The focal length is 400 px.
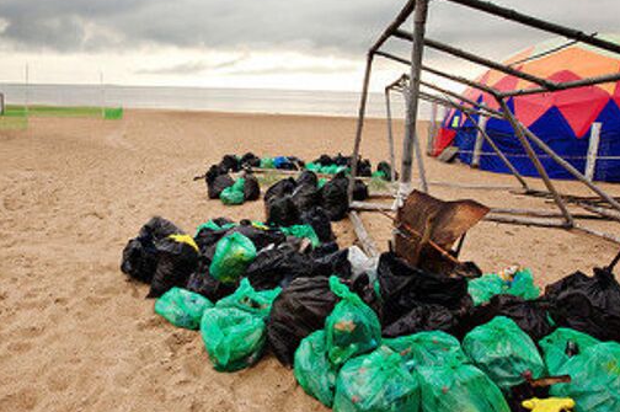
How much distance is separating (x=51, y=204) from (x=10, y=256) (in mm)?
2556

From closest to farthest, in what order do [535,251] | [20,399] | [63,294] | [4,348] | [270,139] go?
1. [20,399]
2. [4,348]
3. [63,294]
4. [535,251]
5. [270,139]

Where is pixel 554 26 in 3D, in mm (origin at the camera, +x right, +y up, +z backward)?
(1791, 1352, -3219)

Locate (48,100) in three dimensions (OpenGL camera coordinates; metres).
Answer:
(-44.21, 17.83, -61.84)

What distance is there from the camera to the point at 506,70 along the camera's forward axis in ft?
13.9

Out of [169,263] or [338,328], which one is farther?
[169,263]

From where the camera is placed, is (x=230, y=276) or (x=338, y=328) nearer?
(x=338, y=328)

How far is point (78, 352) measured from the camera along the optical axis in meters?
2.95

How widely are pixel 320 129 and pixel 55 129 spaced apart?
15.9 metres

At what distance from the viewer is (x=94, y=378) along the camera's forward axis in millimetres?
2701

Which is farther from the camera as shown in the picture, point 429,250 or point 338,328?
point 429,250

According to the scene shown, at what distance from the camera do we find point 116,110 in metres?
29.5

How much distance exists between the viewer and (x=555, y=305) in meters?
3.16

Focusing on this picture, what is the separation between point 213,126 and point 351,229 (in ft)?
72.0

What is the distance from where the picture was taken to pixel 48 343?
3006 millimetres

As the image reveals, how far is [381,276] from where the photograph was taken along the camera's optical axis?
3104 millimetres

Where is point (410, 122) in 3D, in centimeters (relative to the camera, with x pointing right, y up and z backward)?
(91, 79, -389)

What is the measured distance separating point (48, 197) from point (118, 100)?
69213 mm

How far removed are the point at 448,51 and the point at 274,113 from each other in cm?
4179

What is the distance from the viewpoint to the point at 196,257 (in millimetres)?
3920

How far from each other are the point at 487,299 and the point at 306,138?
18.5m

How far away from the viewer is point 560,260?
5.65m

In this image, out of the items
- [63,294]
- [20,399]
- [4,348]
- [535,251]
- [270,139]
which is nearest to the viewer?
[20,399]
